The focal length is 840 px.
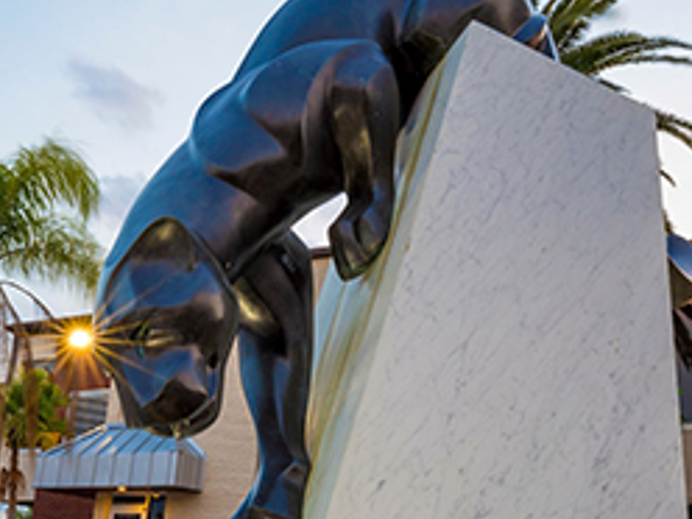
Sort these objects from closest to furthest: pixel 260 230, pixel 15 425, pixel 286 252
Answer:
pixel 260 230
pixel 286 252
pixel 15 425

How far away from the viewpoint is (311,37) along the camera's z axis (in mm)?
2135

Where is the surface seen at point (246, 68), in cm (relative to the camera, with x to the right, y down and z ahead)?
(-26, -50, 222)

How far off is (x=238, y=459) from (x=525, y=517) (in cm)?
2066

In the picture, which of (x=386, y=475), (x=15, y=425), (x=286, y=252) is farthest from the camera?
(x=15, y=425)

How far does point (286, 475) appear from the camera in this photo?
1898 mm

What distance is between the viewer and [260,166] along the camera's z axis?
6.09 feet

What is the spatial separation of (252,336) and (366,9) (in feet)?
2.95

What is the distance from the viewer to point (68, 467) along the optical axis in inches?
829

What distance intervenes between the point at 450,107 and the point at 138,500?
22204mm

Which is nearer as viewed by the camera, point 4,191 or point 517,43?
point 517,43

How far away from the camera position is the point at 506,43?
6.70 ft

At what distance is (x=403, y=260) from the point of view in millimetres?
1754

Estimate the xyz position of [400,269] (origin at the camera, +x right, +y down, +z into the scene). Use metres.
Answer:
(0.11, 0.02, 1.75)

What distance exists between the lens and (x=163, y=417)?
5.48ft

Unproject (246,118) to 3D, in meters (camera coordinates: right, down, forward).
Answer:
(-0.22, -0.31, 1.89)

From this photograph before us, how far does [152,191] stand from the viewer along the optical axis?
187 cm

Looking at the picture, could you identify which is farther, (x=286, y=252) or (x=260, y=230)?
(x=286, y=252)

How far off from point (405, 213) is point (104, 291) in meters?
0.68

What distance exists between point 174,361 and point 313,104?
66 centimetres

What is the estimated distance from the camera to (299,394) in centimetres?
212

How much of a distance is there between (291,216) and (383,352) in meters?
0.48

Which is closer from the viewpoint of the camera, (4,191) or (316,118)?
(316,118)
